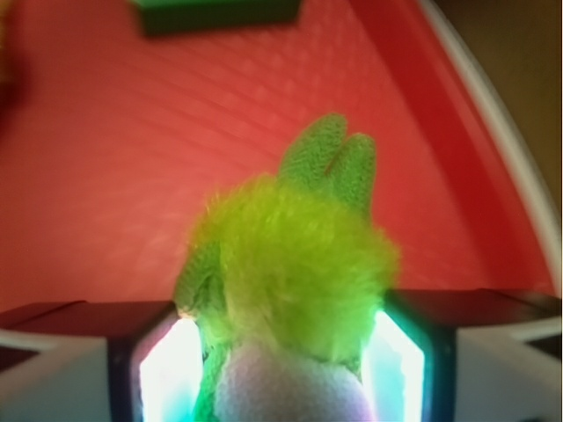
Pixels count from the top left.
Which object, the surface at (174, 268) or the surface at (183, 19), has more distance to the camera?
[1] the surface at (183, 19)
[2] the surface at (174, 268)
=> 1
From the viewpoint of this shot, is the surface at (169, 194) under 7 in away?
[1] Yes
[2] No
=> 1
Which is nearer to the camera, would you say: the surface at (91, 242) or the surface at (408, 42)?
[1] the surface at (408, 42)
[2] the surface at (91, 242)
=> 2
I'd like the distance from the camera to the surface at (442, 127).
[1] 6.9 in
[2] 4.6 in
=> 2
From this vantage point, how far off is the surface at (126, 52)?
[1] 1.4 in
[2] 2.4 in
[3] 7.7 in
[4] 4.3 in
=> 4
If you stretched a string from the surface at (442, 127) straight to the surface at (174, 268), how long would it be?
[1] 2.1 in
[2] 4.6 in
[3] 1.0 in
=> 2
